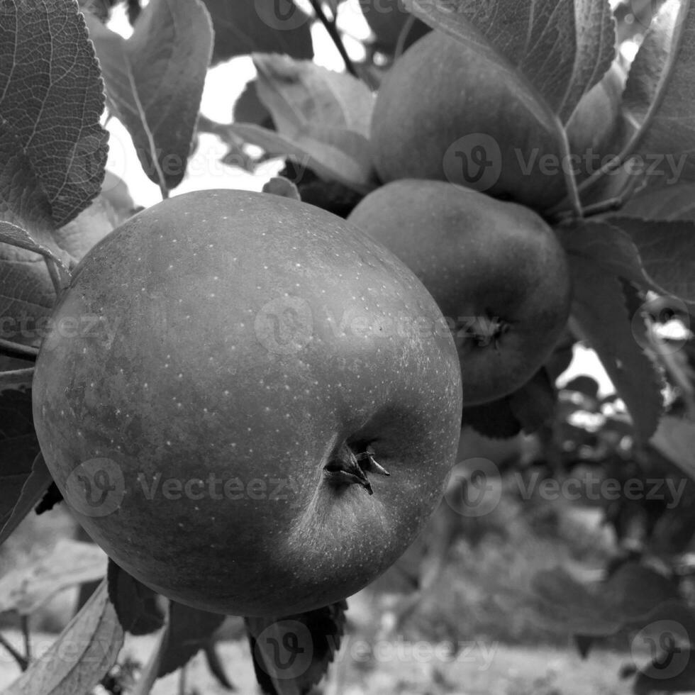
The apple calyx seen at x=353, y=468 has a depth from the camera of 9.0in.
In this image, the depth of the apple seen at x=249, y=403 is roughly 8.3in.
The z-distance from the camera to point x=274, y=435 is 8.4in.
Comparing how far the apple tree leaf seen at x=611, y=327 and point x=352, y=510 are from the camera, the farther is the apple tree leaf seen at x=611, y=327.
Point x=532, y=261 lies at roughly 11.2in from the camera.
